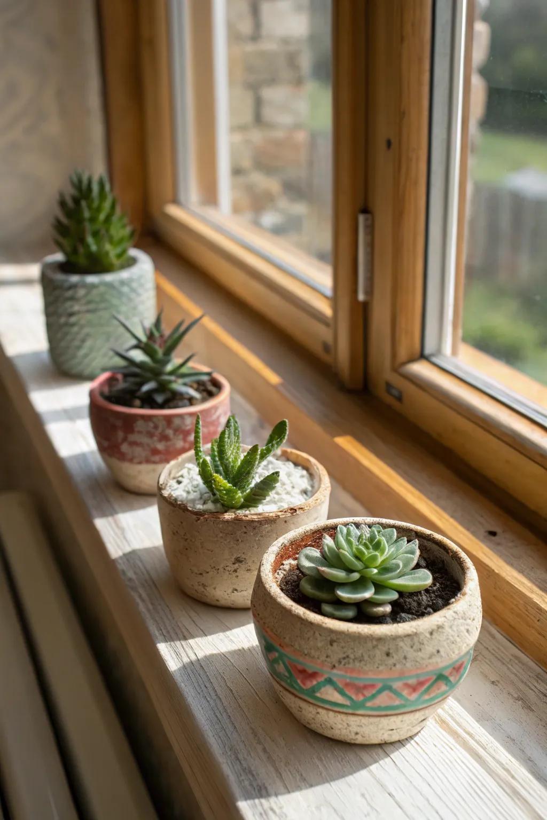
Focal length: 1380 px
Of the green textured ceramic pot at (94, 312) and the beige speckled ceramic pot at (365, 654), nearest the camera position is the beige speckled ceramic pot.
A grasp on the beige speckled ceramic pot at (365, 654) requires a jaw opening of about 0.104 meters.
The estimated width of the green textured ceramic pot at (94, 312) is 0.094 meters.
